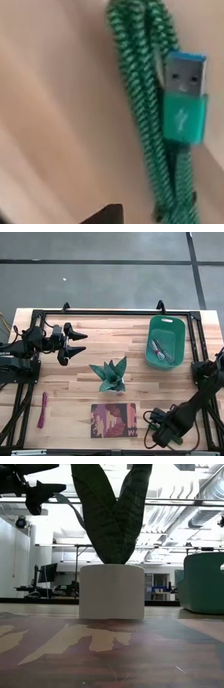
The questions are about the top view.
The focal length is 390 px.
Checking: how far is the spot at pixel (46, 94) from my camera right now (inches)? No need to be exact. 6 in
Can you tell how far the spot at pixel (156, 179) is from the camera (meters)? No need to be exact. 0.14 m
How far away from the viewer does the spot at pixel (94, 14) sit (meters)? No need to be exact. 0.14 m
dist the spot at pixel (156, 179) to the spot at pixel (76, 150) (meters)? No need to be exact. 0.04 m
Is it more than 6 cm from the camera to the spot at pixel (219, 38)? Yes
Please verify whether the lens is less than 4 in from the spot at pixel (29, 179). No
